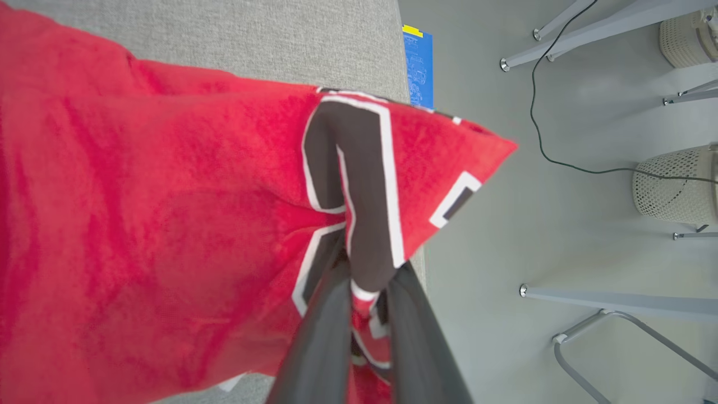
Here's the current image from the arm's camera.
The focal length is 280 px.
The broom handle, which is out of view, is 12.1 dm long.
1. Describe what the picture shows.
A dark gripper holds a red cloth with black and white markings on a grey surface, with a floor, furniture legs and perforated baskets in view to the right.
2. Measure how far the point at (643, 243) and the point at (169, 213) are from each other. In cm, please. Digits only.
183.8
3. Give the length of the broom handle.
12.1 dm
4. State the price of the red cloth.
Can't tell from the photo
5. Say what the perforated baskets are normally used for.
Holding or storing things
